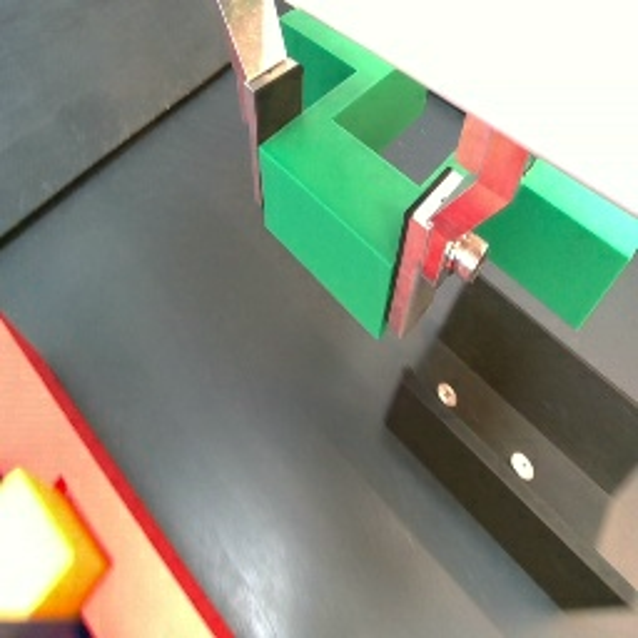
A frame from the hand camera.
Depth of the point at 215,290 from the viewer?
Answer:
0.278 meters.
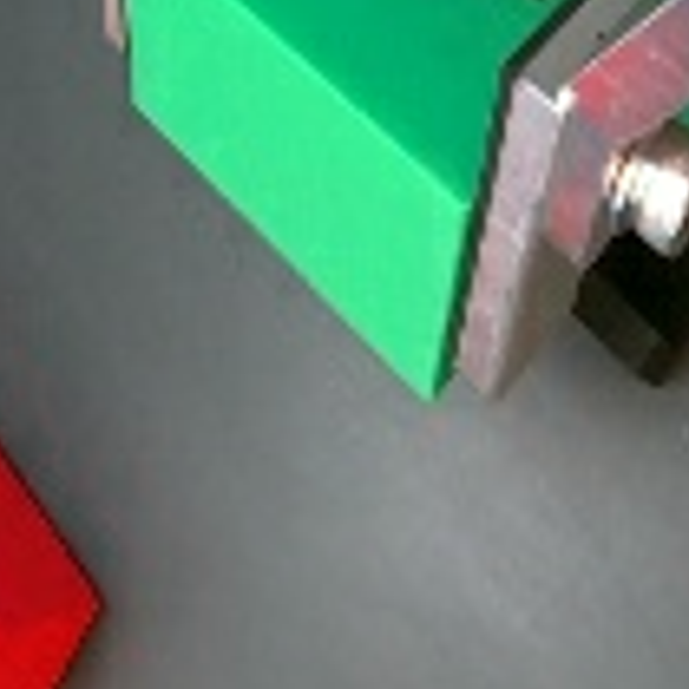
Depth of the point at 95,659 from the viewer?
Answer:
0.267 meters.
